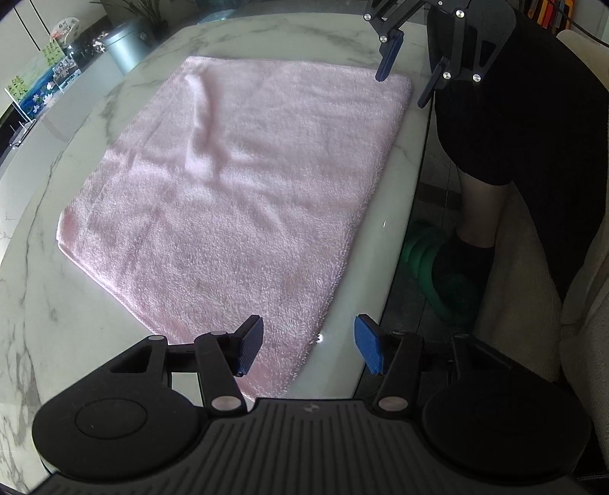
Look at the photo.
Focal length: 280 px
> Do you see a pink towel anywhere? True or false?
true
> Does the photo show a grey bin? True or false?
true
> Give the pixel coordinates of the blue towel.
I can't answer that: there isn't a blue towel in the photo.
